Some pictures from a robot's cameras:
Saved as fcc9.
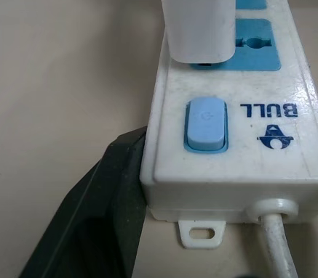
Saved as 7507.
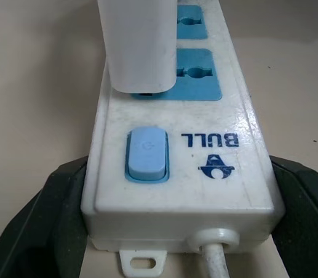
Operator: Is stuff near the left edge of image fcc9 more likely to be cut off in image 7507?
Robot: Yes.
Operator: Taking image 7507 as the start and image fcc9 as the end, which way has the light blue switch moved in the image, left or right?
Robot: Right.
